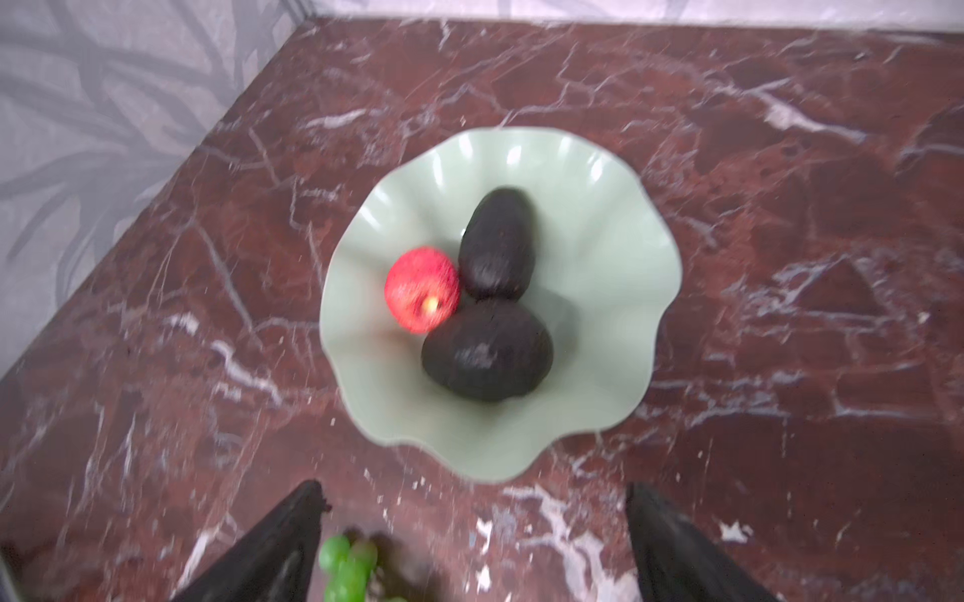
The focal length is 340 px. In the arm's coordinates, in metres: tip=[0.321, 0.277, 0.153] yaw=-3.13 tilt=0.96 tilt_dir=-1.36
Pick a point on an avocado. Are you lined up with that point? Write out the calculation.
Avocado: pixel (487, 354)
Where the gripper would land, going straight down: (529, 489)
Offset right in the picture ≈ -0.011 m
Offset up in the picture ≈ 0.067 m
Picture right, in the arm's axes = (cos(yaw), sin(yaw)) = (cos(-3.13), sin(-3.13)) = (-1.000, -0.012)
Picture up, in the arm's axes = (-sin(yaw), cos(yaw)) = (0.012, -1.000)
Move = offset right · picture right + offset up · picture up = -0.011 · (-1.000, -0.012) + 0.067 · (0.012, -1.000) = (0.012, -0.067) m
Target = tip + move = (0.321, 0.277) + (0.012, -0.067) = (0.333, 0.210) m
Distance to move = √(0.012² + (-0.067)²) = 0.068 m
Lined up (within 0.02 m)? 0.068 ≥ 0.02, so no
